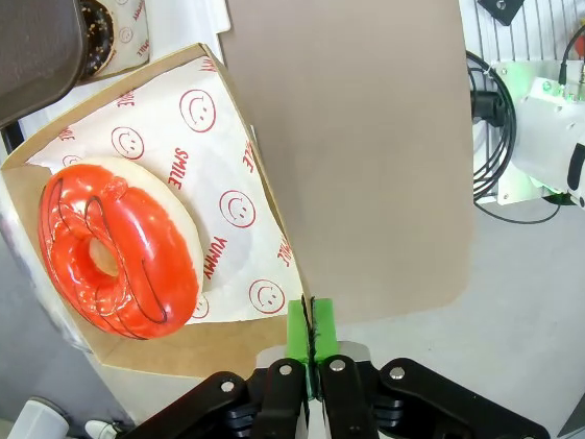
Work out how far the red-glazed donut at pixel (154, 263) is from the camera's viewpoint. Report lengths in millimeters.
138
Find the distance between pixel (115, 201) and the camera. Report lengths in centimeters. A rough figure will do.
13
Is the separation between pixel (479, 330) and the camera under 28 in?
no
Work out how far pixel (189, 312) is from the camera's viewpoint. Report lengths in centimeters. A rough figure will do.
15
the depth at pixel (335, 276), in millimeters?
494
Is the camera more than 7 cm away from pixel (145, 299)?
yes
